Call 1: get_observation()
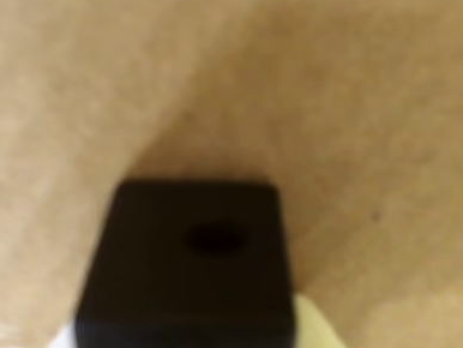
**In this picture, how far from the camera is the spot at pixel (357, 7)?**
Estimated at 2.7 inches.

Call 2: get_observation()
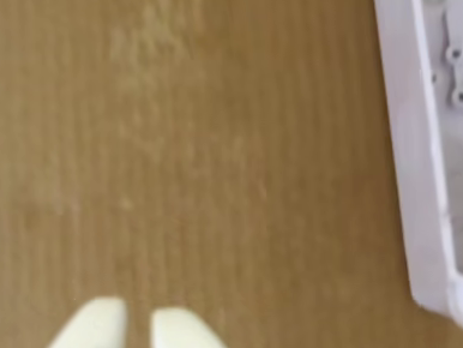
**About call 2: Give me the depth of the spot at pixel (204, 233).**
Maybe 8.2 inches.

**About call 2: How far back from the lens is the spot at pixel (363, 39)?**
Maybe 8.5 inches.

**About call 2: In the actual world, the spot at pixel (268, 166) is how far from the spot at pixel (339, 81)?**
About 0.9 inches.

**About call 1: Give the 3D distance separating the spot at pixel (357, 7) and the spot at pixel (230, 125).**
0.5 inches

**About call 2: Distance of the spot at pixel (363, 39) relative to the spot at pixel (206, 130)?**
They're about 1.5 inches apart.

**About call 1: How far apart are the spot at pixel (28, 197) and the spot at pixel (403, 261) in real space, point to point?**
1.2 inches or so.

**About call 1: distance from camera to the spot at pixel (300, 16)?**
That's 2.7 inches.

